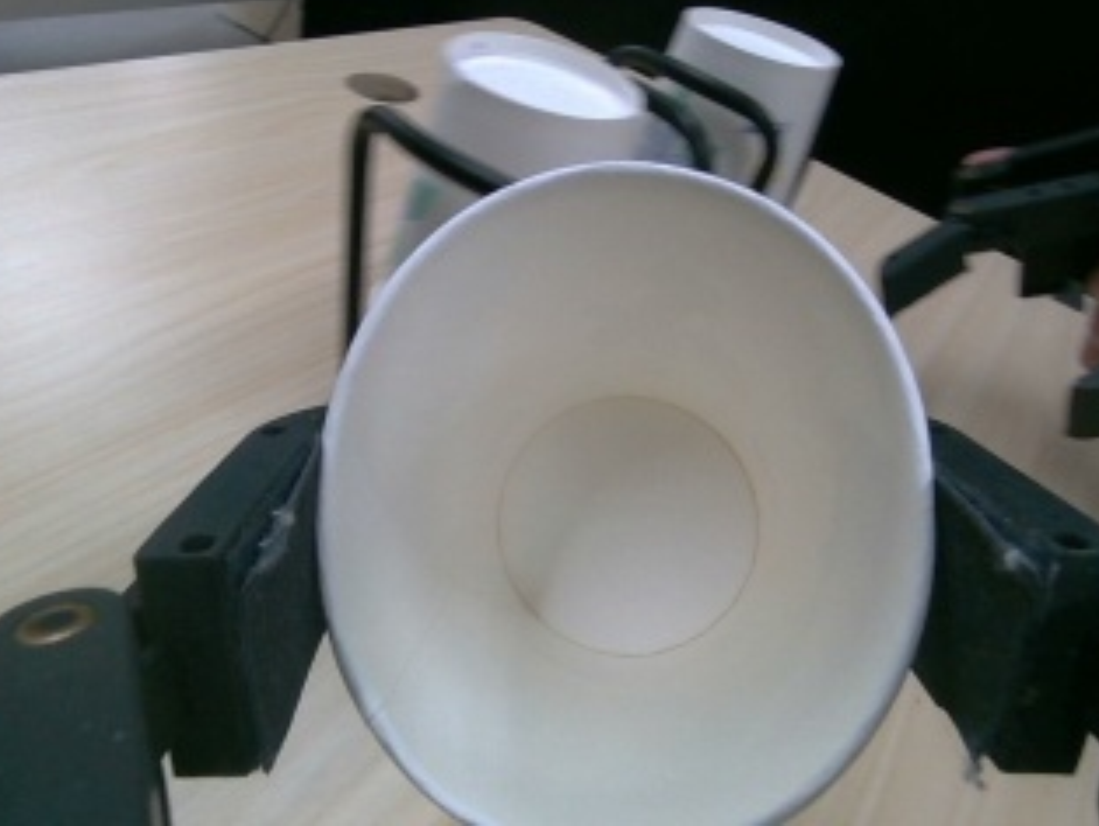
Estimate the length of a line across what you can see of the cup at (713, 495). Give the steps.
True size ≈ 6.6 cm
Edge pixels: (323, 495), (929, 495)
Size in the image = 929 - 323 = 606 px
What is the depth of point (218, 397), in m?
0.267
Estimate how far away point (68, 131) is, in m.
0.377
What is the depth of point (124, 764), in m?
0.051
